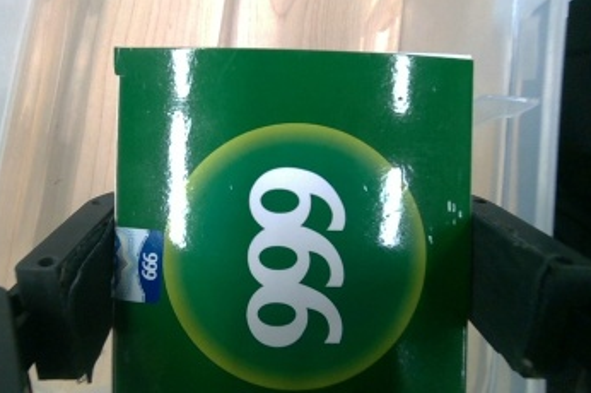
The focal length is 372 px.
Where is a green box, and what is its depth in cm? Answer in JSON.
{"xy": [293, 231], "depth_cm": 7.5}
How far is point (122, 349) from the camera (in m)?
0.078
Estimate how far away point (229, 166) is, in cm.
7.5
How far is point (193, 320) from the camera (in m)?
0.076
